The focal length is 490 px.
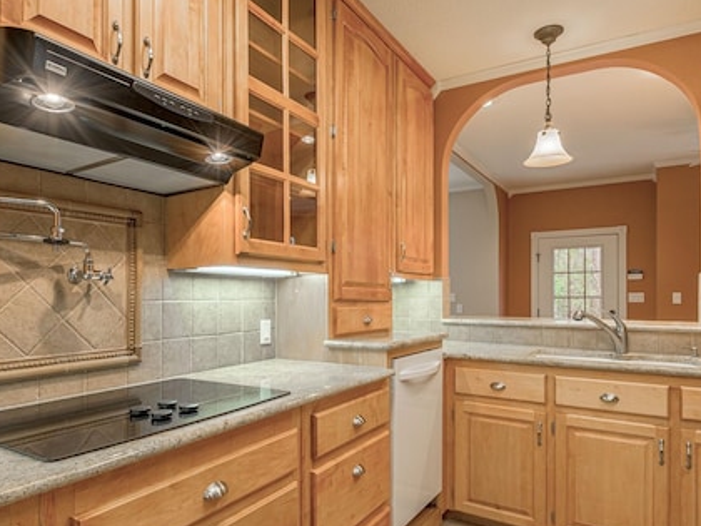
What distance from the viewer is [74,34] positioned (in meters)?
1.19

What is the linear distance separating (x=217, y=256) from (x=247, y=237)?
124 mm

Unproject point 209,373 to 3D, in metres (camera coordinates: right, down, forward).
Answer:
(-0.55, 0.43, 1.86)

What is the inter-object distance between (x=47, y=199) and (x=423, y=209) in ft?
6.79

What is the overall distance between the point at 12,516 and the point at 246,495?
0.58m

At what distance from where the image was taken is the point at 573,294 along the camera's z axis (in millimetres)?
6140

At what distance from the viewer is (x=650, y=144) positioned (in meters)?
4.77

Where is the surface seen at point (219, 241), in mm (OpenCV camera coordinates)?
(-436, -69, 1622)

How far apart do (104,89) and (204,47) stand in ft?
1.78

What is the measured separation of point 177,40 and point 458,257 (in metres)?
5.33

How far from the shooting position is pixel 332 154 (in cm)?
215

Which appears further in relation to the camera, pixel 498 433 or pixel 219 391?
pixel 498 433

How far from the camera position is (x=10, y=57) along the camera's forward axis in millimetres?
938

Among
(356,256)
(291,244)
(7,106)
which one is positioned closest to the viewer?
(7,106)

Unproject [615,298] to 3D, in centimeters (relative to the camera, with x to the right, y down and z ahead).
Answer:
(310, 43, 594)

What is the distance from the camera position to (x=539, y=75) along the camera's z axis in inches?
118

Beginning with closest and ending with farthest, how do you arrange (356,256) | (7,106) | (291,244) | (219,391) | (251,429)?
(7,106) → (251,429) → (219,391) → (291,244) → (356,256)

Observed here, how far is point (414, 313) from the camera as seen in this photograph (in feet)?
10.7

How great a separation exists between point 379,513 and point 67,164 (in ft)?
5.39

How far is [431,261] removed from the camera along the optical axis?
311 centimetres

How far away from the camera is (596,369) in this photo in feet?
7.41

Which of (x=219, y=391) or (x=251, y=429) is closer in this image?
(x=251, y=429)
